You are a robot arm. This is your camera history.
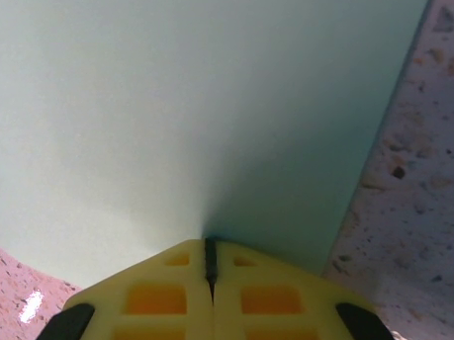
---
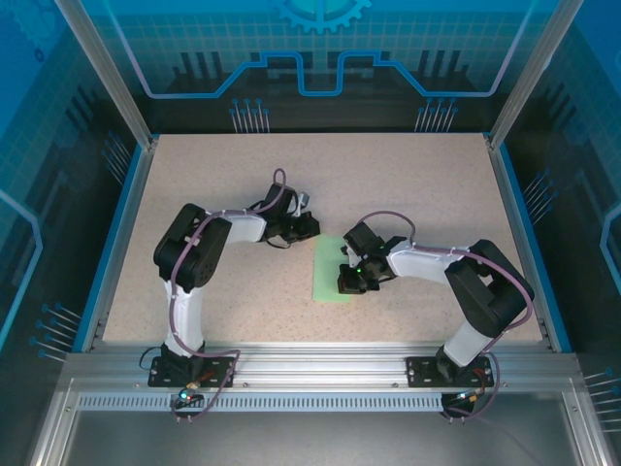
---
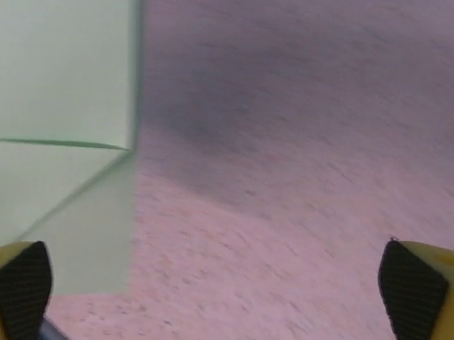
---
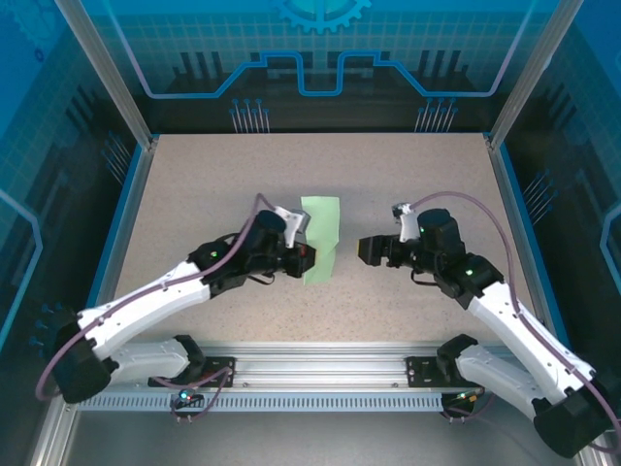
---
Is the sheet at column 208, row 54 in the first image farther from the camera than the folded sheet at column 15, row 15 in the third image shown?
No
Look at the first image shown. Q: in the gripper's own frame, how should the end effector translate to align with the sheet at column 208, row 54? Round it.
Left 0 cm, up 5 cm
